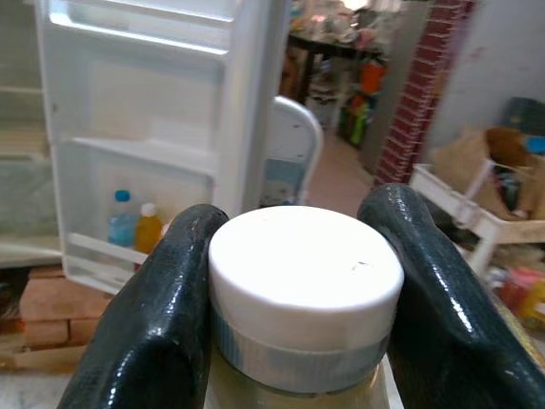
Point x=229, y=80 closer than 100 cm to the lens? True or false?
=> true
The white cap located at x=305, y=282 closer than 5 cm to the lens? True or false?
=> false
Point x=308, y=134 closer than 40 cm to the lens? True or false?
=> false
